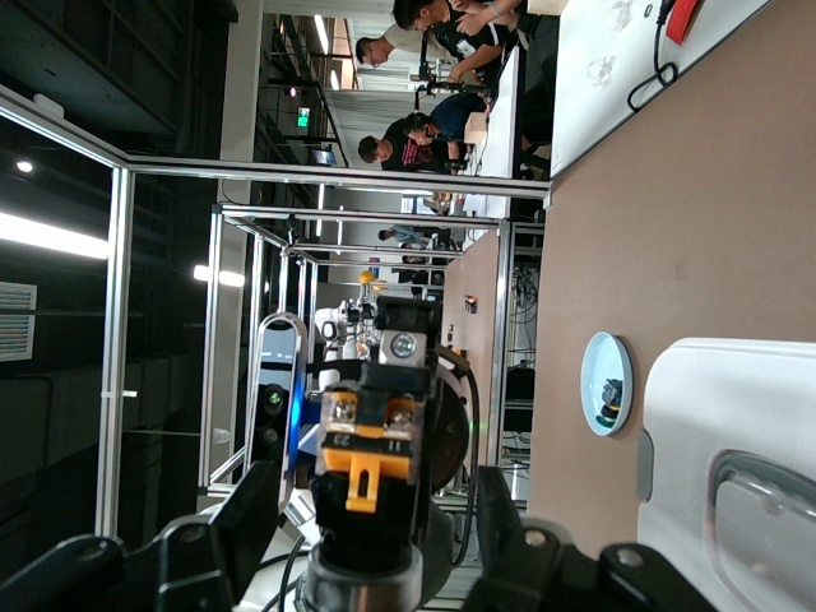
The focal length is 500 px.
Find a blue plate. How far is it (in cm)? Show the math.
Position in the image: (607, 383)
Endpoints: (607, 333), (607, 436)
Apparent size = 436 - 333 = 103 px
Actual size ≈ 18.1 cm
Depth = focal length · actual size / apparent size = 500 · 18.1 / 103 = 87.9 cm
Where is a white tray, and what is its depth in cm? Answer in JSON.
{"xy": [727, 383], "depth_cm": 34.1}
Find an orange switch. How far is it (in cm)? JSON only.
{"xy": [370, 446], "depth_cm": 19.3}
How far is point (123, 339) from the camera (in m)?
1.349
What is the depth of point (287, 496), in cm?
26.6
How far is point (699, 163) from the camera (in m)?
0.660
